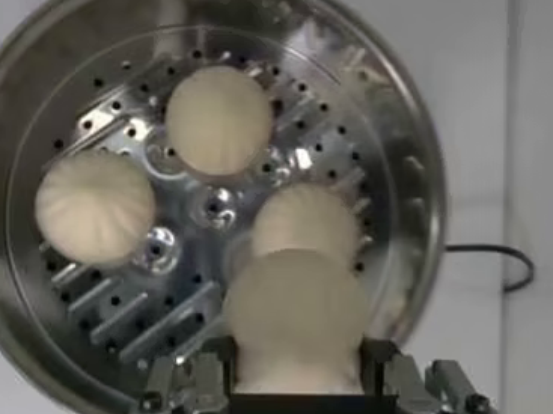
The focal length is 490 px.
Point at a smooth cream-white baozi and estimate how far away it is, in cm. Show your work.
Position in the image: (95, 194)
Endpoints: (35, 207), (154, 207)
Size in pixels = 154 - 35 = 119 px
Actual size ~ 7.3 cm
Depth = focal length * actual size / size in pixels = 490 * 7.3 / 119 = 30.1 cm
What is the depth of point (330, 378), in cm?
20.7
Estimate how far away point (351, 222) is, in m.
0.34
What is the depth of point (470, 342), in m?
0.53
